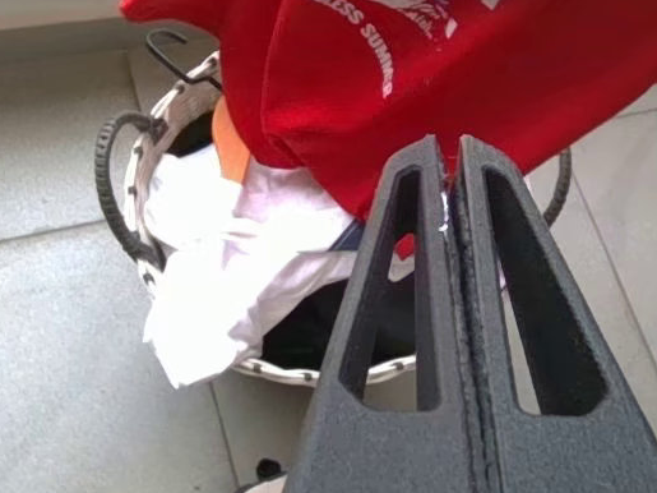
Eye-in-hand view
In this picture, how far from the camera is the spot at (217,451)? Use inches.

39.3

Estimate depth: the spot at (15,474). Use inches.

37.5

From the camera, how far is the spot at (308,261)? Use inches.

29.0

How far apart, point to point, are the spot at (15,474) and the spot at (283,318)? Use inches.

15.5

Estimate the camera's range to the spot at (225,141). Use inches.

30.5

